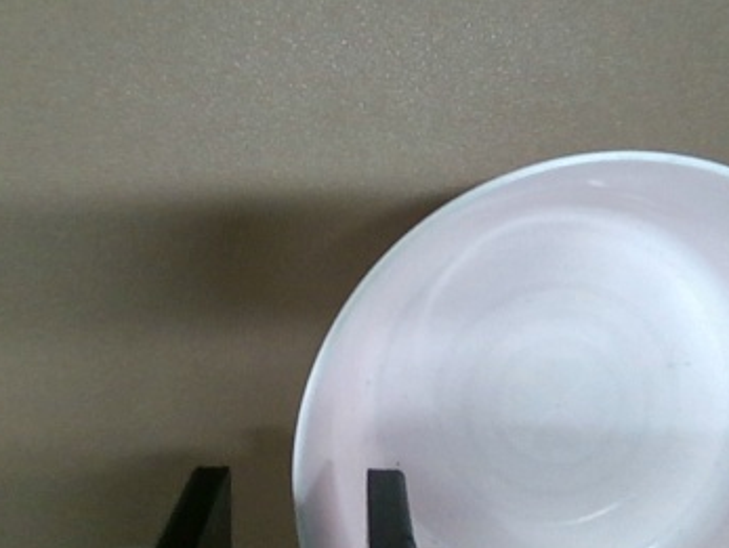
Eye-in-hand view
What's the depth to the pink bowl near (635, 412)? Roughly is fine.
20 cm
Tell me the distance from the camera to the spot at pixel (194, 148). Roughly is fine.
18 cm
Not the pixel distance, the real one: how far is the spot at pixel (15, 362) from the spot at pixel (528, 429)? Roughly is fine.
12 cm
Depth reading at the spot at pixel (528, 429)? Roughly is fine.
20 cm
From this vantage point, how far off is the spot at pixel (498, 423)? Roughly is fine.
20 cm
